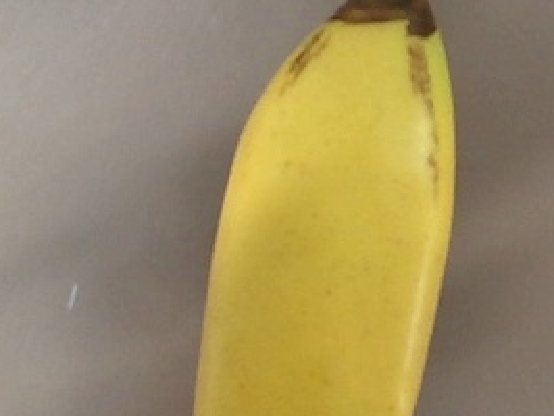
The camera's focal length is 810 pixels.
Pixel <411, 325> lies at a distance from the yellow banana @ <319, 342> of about 1.3 centimetres.
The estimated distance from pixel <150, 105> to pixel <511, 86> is 9.2 centimetres.
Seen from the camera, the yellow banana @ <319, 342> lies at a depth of 11.5 centimetres.
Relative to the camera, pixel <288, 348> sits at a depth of 11.6 centimetres.
